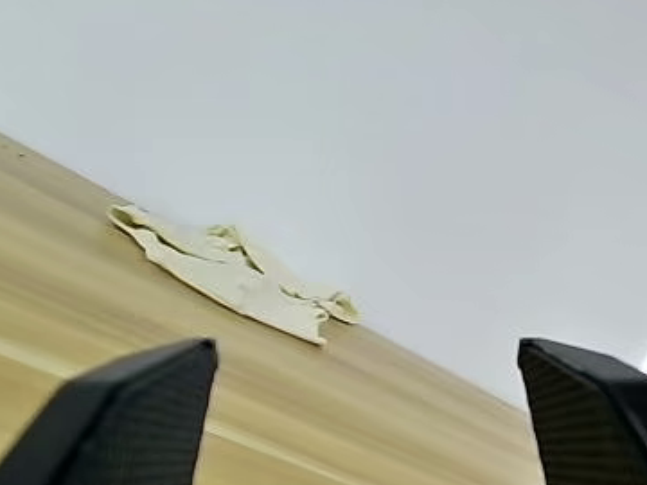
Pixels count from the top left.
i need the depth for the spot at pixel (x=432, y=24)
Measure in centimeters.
roughly 61.2 centimeters
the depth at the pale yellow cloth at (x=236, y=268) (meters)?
roughly 0.564 meters
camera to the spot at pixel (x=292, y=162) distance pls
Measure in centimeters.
roughly 60.6 centimeters
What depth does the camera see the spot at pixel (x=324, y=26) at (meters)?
roughly 0.584 meters
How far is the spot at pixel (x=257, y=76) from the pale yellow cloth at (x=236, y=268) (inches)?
roughly 7.7 inches
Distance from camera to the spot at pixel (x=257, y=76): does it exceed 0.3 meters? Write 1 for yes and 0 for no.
1
